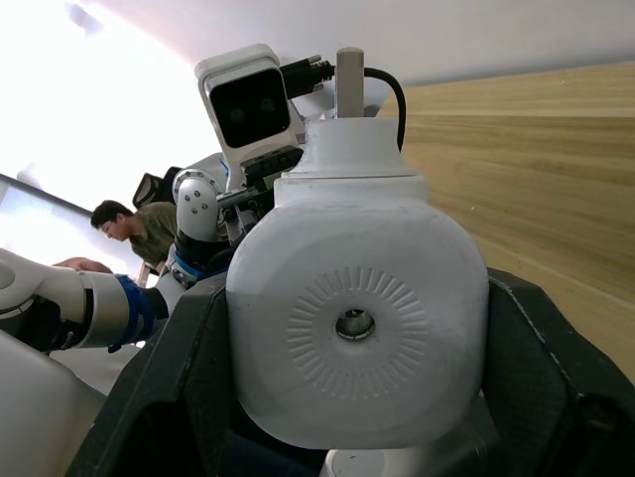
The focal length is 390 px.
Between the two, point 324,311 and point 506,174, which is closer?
point 324,311

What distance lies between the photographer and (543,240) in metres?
0.360

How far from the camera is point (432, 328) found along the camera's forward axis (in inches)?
3.22

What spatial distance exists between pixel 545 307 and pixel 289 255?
1.97 inches

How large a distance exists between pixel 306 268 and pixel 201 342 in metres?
0.025

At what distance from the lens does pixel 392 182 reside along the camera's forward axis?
0.273 feet

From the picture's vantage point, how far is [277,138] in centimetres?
23.5

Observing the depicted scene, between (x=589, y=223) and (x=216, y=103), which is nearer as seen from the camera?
(x=216, y=103)

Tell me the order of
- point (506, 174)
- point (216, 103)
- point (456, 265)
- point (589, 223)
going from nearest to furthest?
point (456, 265), point (216, 103), point (589, 223), point (506, 174)

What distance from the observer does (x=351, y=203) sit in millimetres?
82

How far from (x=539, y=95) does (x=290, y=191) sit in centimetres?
46.0

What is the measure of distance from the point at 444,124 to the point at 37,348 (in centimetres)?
53.6

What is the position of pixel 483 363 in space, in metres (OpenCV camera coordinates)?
(0.037, 0.028, 0.085)

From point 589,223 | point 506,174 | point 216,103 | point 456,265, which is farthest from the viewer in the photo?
point 506,174

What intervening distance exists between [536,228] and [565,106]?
13.9 centimetres

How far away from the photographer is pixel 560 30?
1.209 feet

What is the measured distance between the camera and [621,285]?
29.1 cm

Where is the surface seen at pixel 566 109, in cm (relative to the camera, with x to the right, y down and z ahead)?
(25.9, -13.2, 39.8)

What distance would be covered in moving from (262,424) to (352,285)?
3.8 centimetres

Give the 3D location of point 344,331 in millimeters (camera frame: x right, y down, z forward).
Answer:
(6, 21, 88)

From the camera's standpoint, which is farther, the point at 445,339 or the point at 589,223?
the point at 589,223

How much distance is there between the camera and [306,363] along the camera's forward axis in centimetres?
8.5

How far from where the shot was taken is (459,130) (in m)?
0.525
